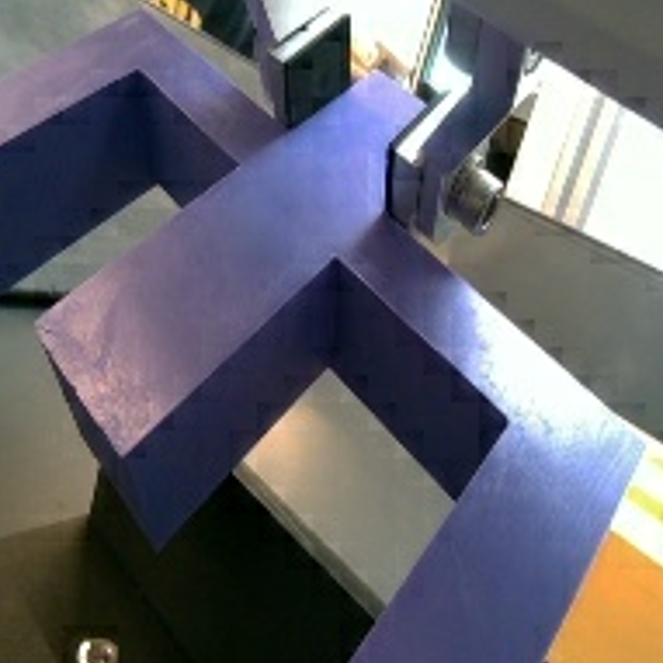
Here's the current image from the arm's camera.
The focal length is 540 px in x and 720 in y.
How much more depth does the surface at 81,185 have than the surface at 414,206 in cm?
Answer: 4.0
Camera-to-surface at 168,619 range in cm?
Answer: 14.7
Are the camera and the surface at 8,296 separated by more than 40 cm? Yes or no?
Answer: No.
Work out how far the surface at 57,564 is from the camera's viewpoint. Use cm.
Answer: 14.9
I need to know which of the surface at 373,650 and the surface at 269,567 is farther from the camera.
Answer: surface at 269,567
Please determine how far apart the surface at 57,564 and the surface at 8,296 are. Use cm.
Answer: 17.3
